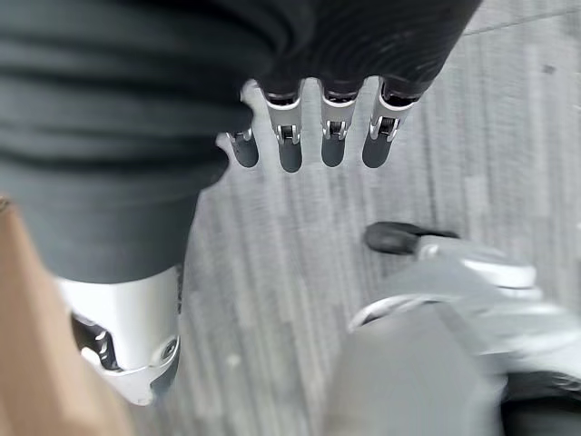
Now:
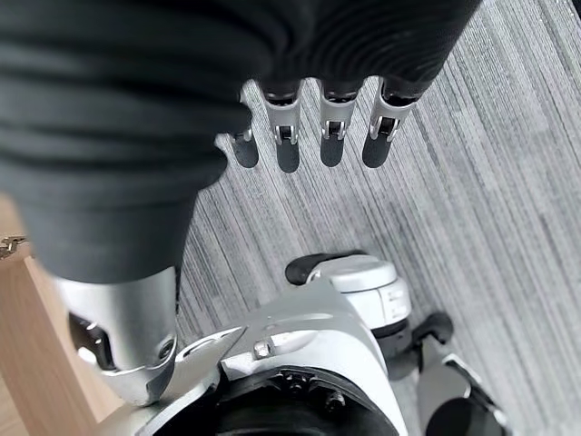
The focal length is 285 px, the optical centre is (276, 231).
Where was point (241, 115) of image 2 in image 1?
on the gripper
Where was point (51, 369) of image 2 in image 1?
[23, 328]
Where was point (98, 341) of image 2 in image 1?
on the gripper
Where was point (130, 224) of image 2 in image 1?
on the gripper
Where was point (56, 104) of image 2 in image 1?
on the gripper
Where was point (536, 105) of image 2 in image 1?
[540, 194]
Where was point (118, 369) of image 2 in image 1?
on the gripper
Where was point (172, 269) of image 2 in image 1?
on the gripper
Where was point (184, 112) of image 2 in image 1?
on the gripper
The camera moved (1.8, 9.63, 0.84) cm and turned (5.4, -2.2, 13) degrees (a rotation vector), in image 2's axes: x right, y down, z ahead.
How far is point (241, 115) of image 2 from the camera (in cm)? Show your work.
In image 1: it moves with the camera, so can't triangulate
Depth by eye: about 6.3 cm
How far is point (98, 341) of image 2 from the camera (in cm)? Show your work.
In image 1: it moves with the camera, so can't triangulate
Depth by eye: about 6.7 cm
